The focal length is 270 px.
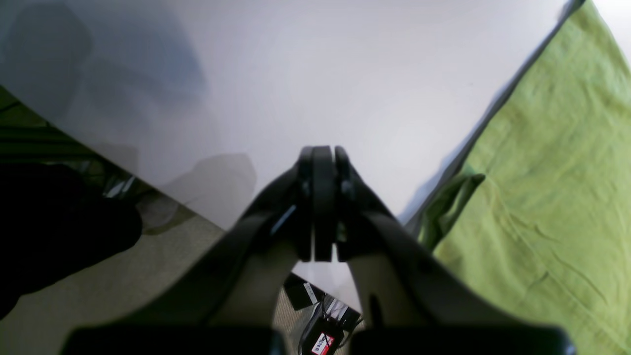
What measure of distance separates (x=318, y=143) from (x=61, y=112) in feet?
0.551

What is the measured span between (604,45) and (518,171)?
0.133 m

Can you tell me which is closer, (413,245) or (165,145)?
(413,245)

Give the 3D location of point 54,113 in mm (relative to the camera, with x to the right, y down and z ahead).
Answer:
(-171, -43, 169)

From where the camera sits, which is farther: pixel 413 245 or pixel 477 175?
pixel 477 175

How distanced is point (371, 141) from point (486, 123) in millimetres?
94

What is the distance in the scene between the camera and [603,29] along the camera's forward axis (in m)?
0.220

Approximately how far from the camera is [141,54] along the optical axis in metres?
0.172

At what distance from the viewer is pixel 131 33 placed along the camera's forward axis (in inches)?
6.69

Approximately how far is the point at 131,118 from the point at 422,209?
0.218 metres

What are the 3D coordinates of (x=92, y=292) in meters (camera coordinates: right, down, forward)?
(-0.795, 0.392, 0.922)

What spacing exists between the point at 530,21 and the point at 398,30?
0.366ft

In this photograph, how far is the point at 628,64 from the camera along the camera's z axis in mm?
228

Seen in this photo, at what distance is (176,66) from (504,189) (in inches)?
10.32

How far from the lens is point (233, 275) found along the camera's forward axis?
0.198 feet

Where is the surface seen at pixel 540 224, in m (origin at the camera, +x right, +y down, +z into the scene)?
(0.187, 0.038, 0.226)

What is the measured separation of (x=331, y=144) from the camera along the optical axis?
19.6 centimetres

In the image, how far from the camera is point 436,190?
0.213m

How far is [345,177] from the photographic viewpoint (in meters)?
0.096

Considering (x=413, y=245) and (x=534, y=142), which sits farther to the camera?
(x=534, y=142)

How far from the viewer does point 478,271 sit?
221mm
